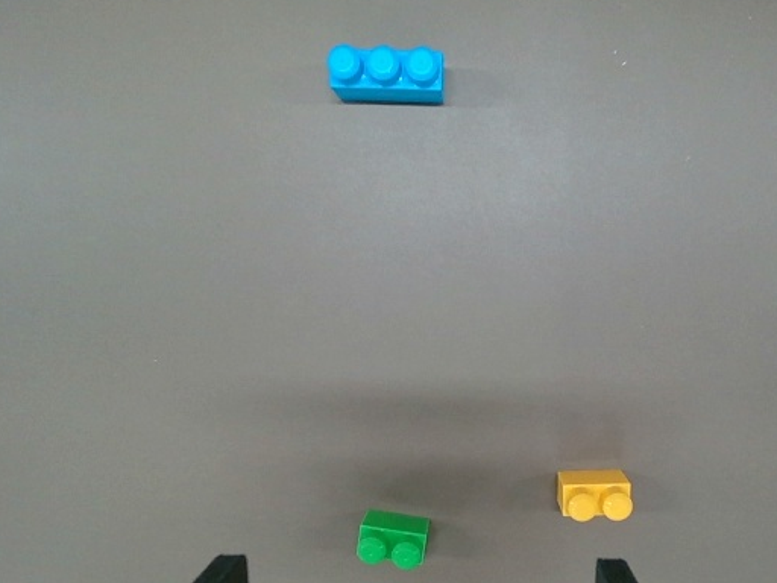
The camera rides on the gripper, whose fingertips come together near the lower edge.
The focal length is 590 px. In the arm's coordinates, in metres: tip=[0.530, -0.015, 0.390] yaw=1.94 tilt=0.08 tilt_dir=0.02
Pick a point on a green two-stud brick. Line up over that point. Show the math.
Green two-stud brick: pixel (390, 535)
Spot straight below the gripper: (462, 344)
Gap right in the picture ≈ -0.069 m
Gap up in the picture ≈ -0.170 m
Picture right, in the arm's axes = (cos(yaw), sin(yaw)) = (cos(1.94), sin(1.94)) = (-0.361, 0.933)
Picture up, in the arm's axes = (-sin(yaw), cos(yaw)) = (-0.933, -0.361)
Move = gap right * picture right + gap up * picture up = -0.069 * (-0.361, 0.933) + (-0.170) * (-0.933, -0.361) = (0.184, -0.003) m
Goal = tip + move = (0.530, -0.015) + (0.184, -0.003) = (0.714, -0.018) m
Distance to move = sqrt(0.184^2 + (-0.003)^2) = 0.184 m
Lined up to begin with (within 0.02 m)? 0.184 >= 0.02, so no
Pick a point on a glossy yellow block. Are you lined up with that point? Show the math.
Glossy yellow block: pixel (589, 494)
Spot straight below the gripper: (462, 344)
Gap right in the picture ≈ 0.113 m
Gap up in the picture ≈ -0.133 m
Picture right, in the arm's axes = (cos(yaw), sin(yaw)) = (cos(1.94), sin(1.94)) = (-0.361, 0.933)
Picture up, in the arm's axes = (-sin(yaw), cos(yaw)) = (-0.933, -0.361)
Move = gap right * picture right + gap up * picture up = 0.113 * (-0.361, 0.933) + (-0.133) * (-0.933, -0.361) = (0.083, 0.153) m
Goal = tip + move = (0.530, -0.015) + (0.083, 0.153) = (0.613, 0.138) m
Distance to move = sqrt(0.083^2 + 0.153^2) = 0.174 m
Lined up (within 0.02 m)? 0.174 >= 0.02, so no
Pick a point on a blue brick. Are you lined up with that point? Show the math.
Blue brick: pixel (384, 75)
Spot straight below the gripper: (462, 344)
Gap right in the picture ≈ -0.058 m
Gap up in the picture ≈ 0.230 m
Picture right, in the arm's axes = (cos(yaw), sin(yaw)) = (cos(1.94), sin(1.94)) = (-0.361, 0.933)
Picture up, in the arm's axes = (-sin(yaw), cos(yaw)) = (-0.933, -0.361)
Move = gap right * picture right + gap up * picture up = -0.058 * (-0.361, 0.933) + 0.230 * (-0.933, -0.361) = (-0.194, -0.137) m
Goal = tip + move = (0.530, -0.015) + (-0.194, -0.137) = (0.336, -0.152) m
Distance to move = sqrt((-0.194)^2 + (-0.137)^2) = 0.237 m
Lined up (within 0.02 m)? 0.237 >= 0.02, so no
